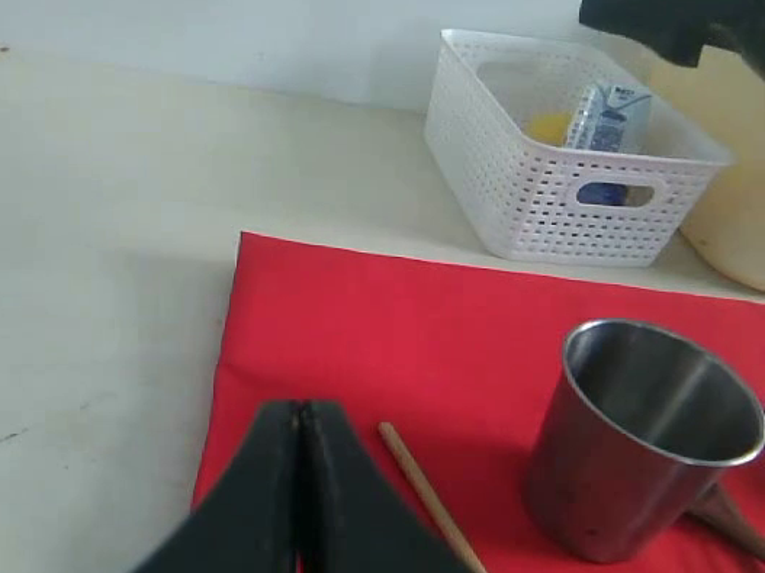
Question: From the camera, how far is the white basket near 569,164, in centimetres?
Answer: Around 44.1cm.

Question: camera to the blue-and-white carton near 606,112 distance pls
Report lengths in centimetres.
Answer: Around 50.2cm.

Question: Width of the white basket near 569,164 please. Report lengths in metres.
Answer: Around 0.222m.

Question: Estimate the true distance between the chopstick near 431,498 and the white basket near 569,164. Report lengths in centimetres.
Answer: Around 23.4cm.

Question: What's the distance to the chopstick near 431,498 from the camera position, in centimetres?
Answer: Around 31.3cm.

